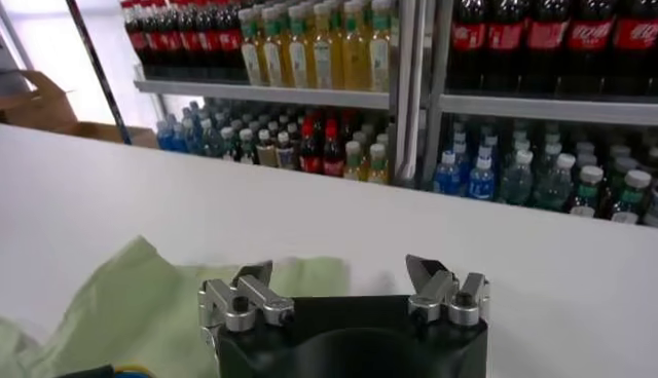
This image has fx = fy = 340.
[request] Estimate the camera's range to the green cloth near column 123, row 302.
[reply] Approximately 224mm
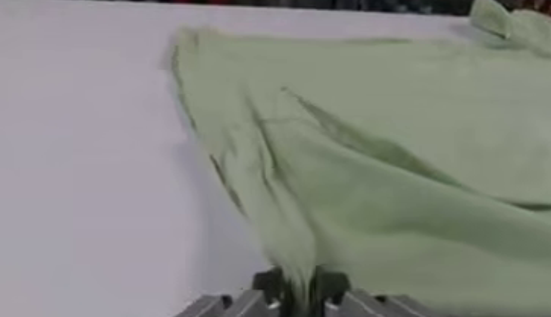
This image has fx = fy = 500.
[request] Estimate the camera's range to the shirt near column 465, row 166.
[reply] Approximately 315mm
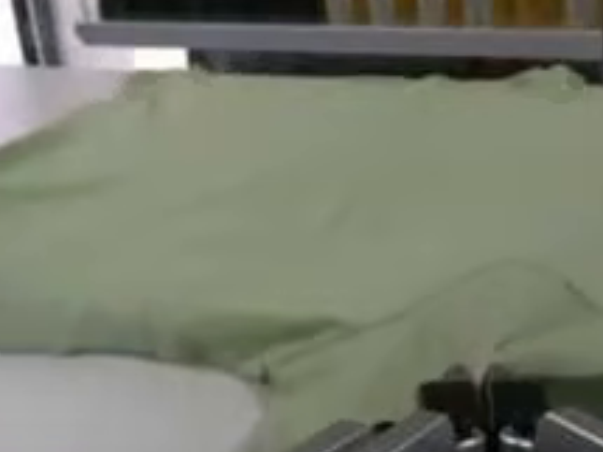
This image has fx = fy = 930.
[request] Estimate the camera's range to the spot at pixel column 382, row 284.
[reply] Approximately 451mm
